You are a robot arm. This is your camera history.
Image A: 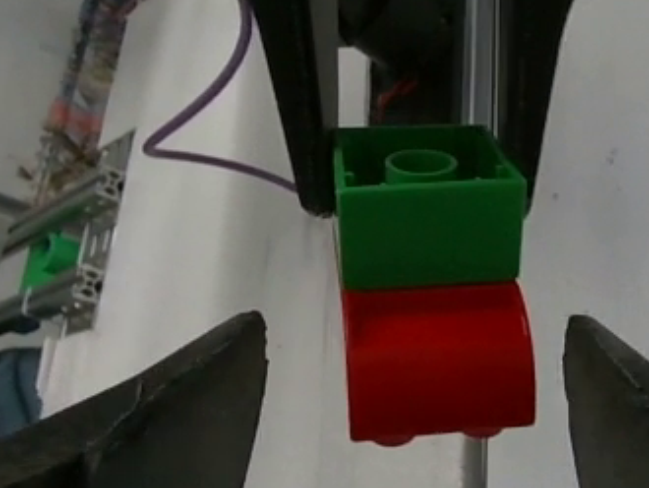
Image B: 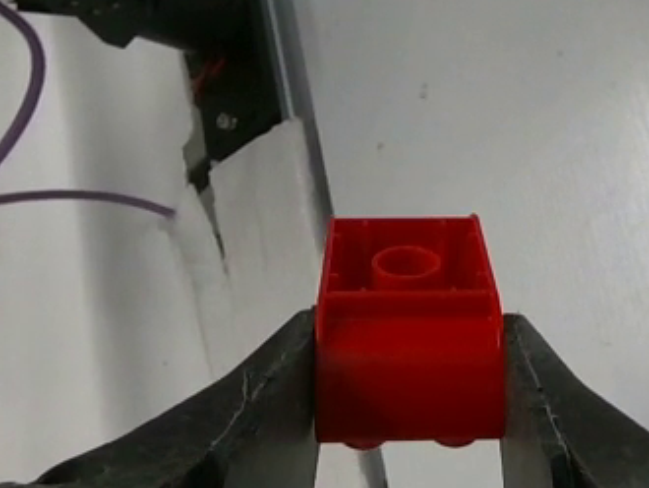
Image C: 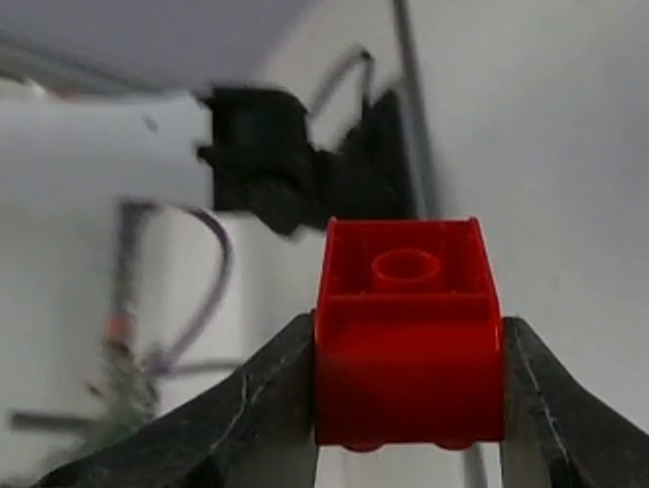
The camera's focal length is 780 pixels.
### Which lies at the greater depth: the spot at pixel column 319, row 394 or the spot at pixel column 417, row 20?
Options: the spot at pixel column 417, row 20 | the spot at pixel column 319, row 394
the spot at pixel column 417, row 20

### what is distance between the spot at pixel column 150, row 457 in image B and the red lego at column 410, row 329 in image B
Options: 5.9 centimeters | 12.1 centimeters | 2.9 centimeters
5.9 centimeters

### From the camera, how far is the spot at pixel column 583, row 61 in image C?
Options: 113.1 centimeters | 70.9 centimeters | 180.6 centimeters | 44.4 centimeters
44.4 centimeters

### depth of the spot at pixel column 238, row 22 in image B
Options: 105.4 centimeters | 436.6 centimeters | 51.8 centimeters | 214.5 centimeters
51.8 centimeters

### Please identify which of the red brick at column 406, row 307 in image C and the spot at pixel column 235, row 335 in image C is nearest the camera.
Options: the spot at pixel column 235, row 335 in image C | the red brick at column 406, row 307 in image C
the red brick at column 406, row 307 in image C

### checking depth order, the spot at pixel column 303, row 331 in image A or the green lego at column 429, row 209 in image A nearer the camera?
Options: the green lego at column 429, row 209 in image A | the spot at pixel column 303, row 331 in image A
the green lego at column 429, row 209 in image A

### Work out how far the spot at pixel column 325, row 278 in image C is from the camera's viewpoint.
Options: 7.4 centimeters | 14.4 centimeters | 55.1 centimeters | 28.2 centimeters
14.4 centimeters

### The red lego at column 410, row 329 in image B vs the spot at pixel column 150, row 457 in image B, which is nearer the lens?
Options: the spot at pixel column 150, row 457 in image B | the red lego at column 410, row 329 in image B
the spot at pixel column 150, row 457 in image B

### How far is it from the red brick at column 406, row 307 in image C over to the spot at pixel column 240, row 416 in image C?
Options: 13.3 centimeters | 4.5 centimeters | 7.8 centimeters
4.5 centimeters

